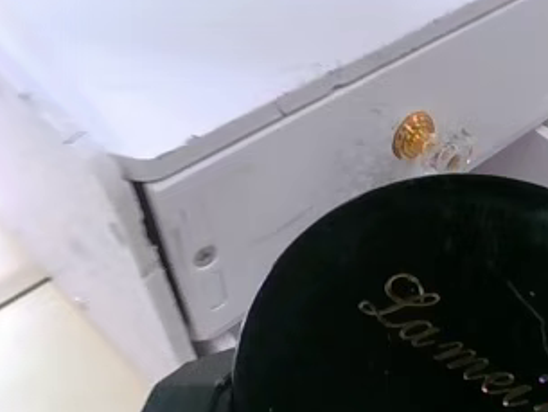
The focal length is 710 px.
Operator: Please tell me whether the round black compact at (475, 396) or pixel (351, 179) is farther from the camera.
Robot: pixel (351, 179)
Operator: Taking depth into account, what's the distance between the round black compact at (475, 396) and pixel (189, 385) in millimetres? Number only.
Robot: 32
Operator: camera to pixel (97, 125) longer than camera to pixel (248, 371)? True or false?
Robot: True
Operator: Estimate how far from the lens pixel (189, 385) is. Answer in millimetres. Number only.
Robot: 81
